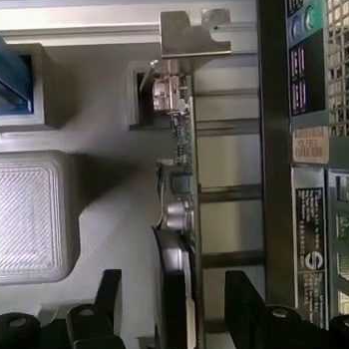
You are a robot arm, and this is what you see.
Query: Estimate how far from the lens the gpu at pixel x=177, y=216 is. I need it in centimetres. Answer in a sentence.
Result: From the viewpoint of this photo, the gpu at pixel x=177, y=216 is 15.7 centimetres away.
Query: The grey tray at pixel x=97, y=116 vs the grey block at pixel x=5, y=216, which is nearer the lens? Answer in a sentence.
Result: Between the grey tray at pixel x=97, y=116 and the grey block at pixel x=5, y=216, the one more in the foreground is the grey block.
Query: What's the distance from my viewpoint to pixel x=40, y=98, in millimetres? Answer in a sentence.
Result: Measured from the camera, pixel x=40, y=98 is 176 millimetres away.
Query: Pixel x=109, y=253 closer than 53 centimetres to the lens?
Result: Yep
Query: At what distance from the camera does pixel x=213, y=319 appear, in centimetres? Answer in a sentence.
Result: The range from the camera to pixel x=213, y=319 is 23.6 centimetres.
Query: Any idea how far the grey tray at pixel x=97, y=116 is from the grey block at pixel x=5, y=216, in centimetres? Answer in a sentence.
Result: Going straight from the grey tray at pixel x=97, y=116 to the grey block at pixel x=5, y=216 covers 14.3 centimetres.
